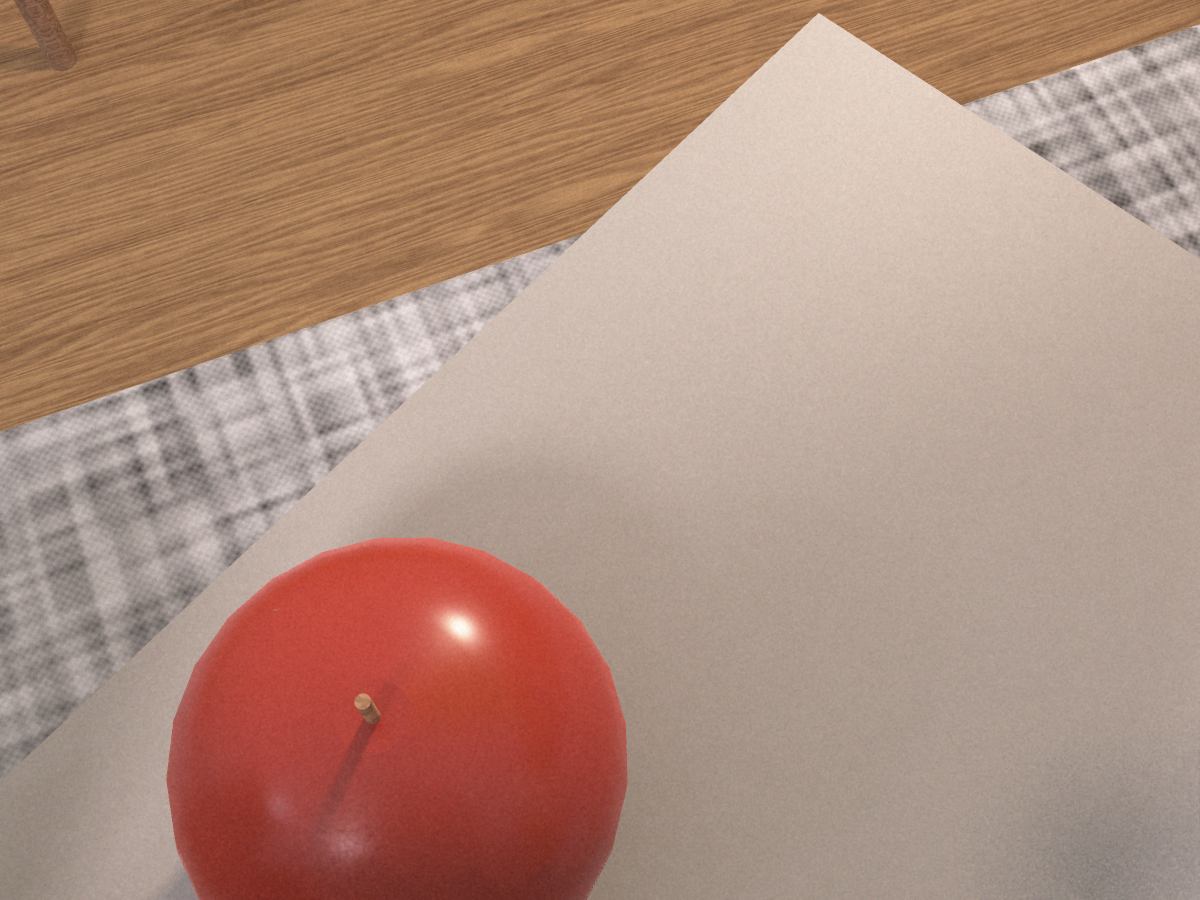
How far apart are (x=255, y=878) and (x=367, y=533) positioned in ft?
0.353

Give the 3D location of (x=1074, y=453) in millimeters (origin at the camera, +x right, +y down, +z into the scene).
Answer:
(116, 1, 307)

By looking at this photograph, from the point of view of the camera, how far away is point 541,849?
20.6 cm

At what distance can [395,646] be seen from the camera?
8.15 inches

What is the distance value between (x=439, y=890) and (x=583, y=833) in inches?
1.07

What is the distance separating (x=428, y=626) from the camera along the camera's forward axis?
0.210m

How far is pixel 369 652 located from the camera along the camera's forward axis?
0.677 feet

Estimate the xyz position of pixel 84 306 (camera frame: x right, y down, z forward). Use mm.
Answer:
(-467, -130, 1142)

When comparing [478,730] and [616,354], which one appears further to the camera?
[616,354]

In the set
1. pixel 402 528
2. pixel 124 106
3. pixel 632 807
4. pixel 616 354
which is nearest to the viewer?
pixel 632 807

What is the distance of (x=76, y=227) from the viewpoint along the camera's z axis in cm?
117.7

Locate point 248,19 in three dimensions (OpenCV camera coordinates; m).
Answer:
(-0.358, -0.438, 1.284)

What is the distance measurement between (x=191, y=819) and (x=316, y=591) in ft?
0.138

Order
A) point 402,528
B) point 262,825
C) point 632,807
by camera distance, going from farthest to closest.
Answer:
1. point 402,528
2. point 632,807
3. point 262,825

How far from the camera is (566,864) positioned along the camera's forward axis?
0.211m

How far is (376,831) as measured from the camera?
0.643ft

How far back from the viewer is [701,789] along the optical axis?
273mm

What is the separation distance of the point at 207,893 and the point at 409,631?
5.5 cm

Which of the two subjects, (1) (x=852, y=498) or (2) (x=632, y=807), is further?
(1) (x=852, y=498)

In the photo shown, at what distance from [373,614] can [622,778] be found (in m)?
0.055

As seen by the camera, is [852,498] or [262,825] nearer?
[262,825]

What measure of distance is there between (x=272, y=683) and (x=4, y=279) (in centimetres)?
108.4

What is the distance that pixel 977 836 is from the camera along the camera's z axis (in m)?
0.270
